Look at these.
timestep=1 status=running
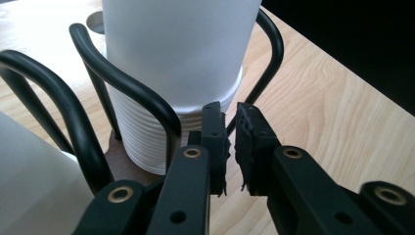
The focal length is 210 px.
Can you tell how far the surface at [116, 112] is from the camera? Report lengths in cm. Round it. 13
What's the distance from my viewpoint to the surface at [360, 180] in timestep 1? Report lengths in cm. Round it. 23
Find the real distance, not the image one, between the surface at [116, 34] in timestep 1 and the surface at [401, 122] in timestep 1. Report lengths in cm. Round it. 37
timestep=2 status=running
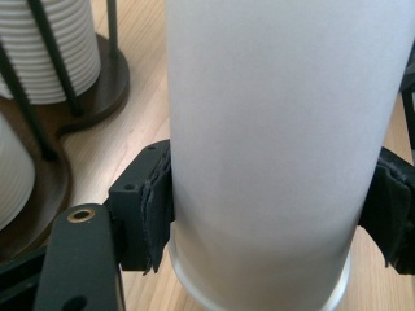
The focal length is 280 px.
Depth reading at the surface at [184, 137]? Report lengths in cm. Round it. 7
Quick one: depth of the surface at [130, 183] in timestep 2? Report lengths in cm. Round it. 7
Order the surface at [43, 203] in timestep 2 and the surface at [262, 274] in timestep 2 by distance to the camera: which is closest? surface at [262, 274] in timestep 2
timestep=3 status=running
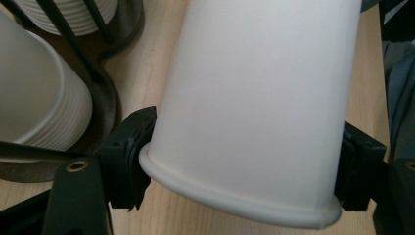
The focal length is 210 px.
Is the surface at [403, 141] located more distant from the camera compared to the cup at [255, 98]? yes
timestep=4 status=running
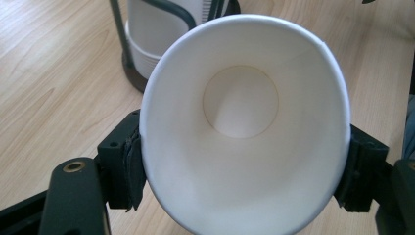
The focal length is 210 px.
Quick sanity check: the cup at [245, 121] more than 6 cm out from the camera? yes
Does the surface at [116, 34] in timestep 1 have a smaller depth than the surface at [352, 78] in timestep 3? yes
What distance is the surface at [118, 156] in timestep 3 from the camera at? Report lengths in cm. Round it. 7
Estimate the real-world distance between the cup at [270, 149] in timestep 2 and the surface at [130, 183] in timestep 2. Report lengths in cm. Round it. 4
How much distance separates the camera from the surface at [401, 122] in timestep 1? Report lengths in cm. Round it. 29
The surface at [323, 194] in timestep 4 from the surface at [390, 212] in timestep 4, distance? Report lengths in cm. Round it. 2
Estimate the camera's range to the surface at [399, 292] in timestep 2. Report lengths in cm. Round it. 19
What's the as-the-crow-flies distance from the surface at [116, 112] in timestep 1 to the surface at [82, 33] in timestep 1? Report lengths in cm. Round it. 6
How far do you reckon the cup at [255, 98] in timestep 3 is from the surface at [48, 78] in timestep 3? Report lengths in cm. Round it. 11
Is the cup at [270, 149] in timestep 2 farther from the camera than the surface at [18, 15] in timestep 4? no
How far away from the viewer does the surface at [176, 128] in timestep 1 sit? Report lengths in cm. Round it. 7
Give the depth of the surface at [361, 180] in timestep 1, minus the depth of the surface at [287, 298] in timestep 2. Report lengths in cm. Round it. 14
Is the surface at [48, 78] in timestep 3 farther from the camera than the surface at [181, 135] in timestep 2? yes
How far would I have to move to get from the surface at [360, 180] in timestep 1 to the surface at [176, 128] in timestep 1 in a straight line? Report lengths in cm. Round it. 24
